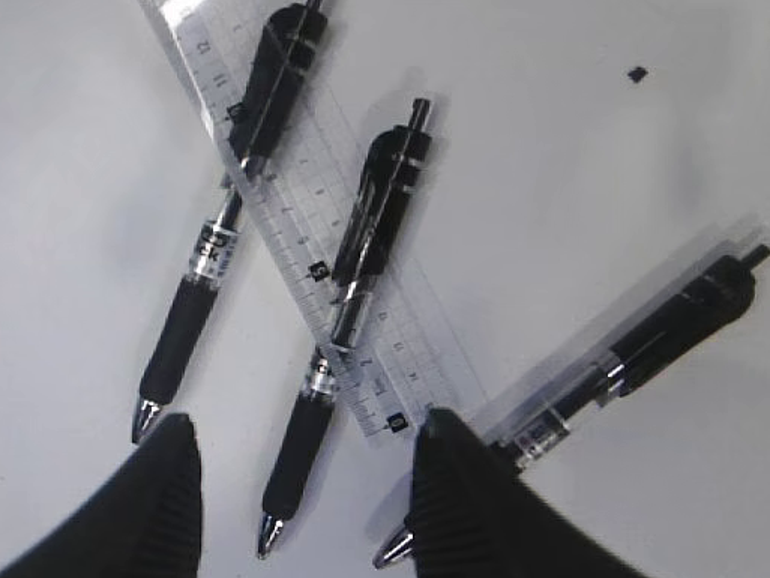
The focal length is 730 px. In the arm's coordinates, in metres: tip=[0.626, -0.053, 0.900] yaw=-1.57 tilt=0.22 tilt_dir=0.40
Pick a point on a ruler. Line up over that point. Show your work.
Ruler: pixel (305, 219)
Spot straight below the gripper: (325, 289)
Offset right in the image ≈ -0.006 m
Offset up in the image ≈ 0.021 m
Image right, in the arm's axes = (cos(yaw), sin(yaw)) = (cos(-1.57), sin(-1.57)) = (0.001, -1.000)
Image up, in the arm's axes = (-sin(yaw), cos(yaw)) = (1.000, 0.001)
Move = offset right × image right + offset up × image up = -0.006 × (0.001, -1.000) + 0.021 × (1.000, 0.001) = (0.021, 0.006) m
Goal = tip + move = (0.626, -0.053) + (0.021, 0.006) = (0.647, -0.047) m
Length of the move = √(0.021² + 0.006²) = 0.022 m
Lined up before the move (within 0.02 m)? 0.022 ≥ 0.02, so no
